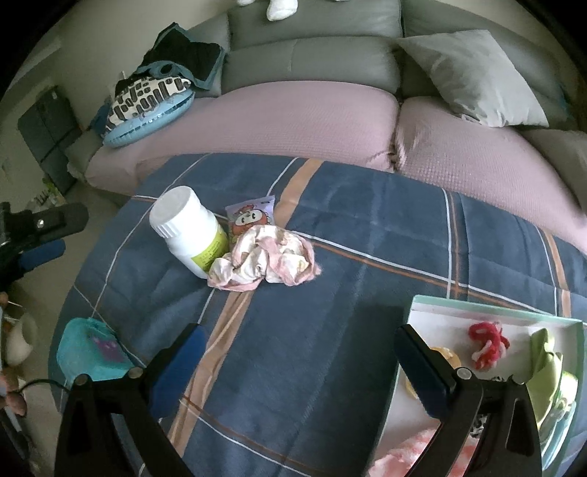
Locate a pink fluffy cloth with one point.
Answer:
(407,455)

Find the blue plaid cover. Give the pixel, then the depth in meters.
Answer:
(349, 348), 0.183 meters

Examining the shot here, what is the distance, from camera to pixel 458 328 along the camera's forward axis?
0.552ft

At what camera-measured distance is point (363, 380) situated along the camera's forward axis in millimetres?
166

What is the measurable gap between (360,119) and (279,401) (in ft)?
1.751

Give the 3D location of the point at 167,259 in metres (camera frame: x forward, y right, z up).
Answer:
(0.261, -0.169, -0.001)

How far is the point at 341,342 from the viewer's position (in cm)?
18.7

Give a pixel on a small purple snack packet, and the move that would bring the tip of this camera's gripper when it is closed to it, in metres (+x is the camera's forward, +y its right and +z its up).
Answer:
(251, 217), offset (0.112, -0.051, 0.083)

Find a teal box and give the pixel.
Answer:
(91, 350)

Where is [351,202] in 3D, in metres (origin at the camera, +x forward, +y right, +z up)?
(0.266, 0.067, 0.069)

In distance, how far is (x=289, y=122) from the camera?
0.435 meters

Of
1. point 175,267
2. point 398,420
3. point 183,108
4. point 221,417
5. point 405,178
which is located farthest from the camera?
point 183,108

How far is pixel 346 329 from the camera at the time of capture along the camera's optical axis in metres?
0.191

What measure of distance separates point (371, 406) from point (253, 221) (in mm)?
215

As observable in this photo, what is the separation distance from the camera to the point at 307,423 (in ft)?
0.500

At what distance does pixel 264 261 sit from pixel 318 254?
62 mm

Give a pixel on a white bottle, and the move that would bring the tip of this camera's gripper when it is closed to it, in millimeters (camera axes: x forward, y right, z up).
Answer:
(189, 229), offset (52, -96, 63)

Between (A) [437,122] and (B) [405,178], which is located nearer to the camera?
(B) [405,178]

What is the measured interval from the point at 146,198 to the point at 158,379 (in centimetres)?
39.8

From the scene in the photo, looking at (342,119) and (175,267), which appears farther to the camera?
(342,119)

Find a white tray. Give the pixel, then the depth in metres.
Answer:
(488, 310), 0.149 metres

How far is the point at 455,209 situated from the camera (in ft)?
0.797

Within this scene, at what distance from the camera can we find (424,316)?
18.1 cm
